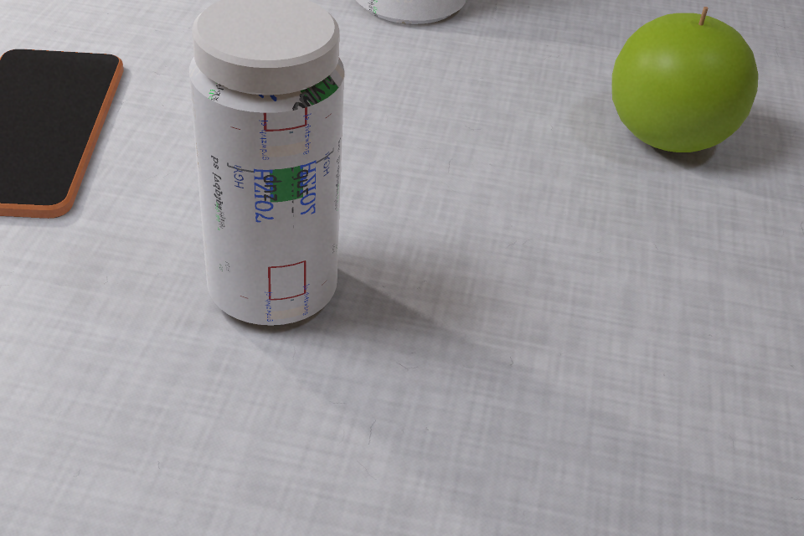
**What distance separates the phone @ [50, 126] from the camera? Roughly is fine.**
~55 cm

**Of the two, the jar @ [268, 155] and the point at [188, 105], which is closest to the camera?**
the jar @ [268, 155]

**How far does the camera sit from the point at [62, 102]? Roughly is fine.**
~57 cm

**Compare the depth of the point at [343, 126] and the point at [213, 53]. Which is farther?**
the point at [343, 126]

**How far do you reckon the phone @ [50, 126] is from the jar @ [268, 155]? Roughly is fine.**
~22 cm

